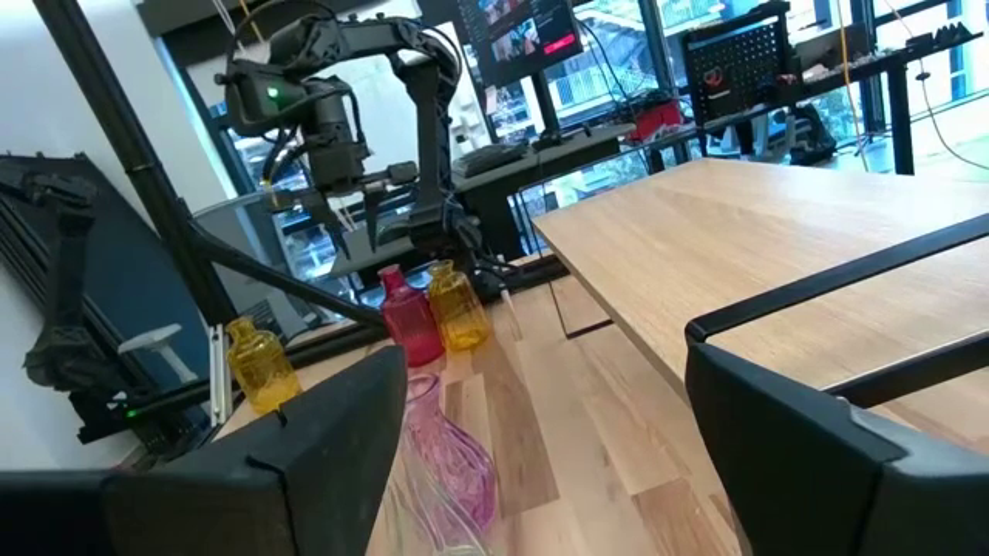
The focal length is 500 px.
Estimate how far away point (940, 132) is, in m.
3.095
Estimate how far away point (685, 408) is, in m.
0.396
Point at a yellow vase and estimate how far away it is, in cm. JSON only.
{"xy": [263, 371], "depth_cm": 62.6}
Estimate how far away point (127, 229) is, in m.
3.076
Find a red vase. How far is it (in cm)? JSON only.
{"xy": [410, 323], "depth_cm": 64.1}
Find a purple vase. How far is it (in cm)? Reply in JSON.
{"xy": [455, 456], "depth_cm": 43.3}
